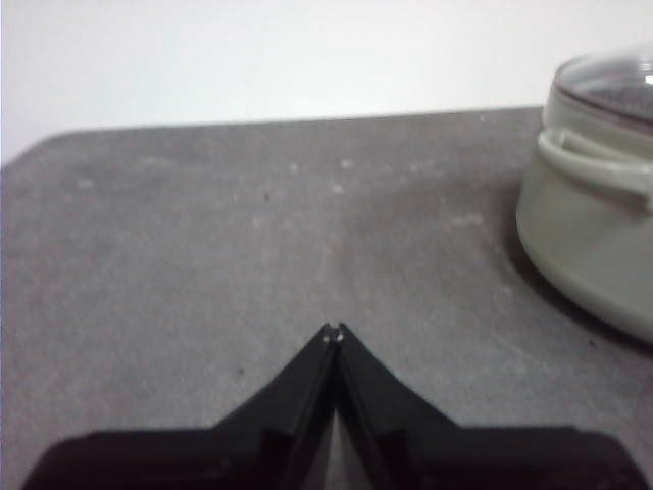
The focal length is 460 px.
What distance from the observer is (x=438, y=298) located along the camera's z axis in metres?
0.337

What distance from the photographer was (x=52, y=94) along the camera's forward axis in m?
0.681

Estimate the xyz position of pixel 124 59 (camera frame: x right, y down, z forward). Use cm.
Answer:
(-29.9, -26.6, 66.7)

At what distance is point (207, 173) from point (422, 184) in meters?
0.251

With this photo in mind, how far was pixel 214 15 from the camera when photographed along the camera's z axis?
647 millimetres

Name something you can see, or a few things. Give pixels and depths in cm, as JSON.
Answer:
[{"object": "pot", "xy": [582, 235], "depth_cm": 27.5}]

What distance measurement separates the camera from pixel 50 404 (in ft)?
0.873

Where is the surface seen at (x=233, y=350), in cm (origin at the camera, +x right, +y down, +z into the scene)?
(-6.5, 6.8, 29.8)

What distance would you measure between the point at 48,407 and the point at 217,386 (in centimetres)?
9.5

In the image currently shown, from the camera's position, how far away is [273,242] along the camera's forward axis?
0.410 meters

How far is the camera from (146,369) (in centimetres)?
28.7

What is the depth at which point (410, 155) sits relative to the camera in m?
0.576

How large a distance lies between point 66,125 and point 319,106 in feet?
1.259

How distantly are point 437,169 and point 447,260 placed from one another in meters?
0.188

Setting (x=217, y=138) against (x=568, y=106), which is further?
(x=217, y=138)

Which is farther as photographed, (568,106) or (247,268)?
(247,268)

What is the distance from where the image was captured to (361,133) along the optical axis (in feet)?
2.154
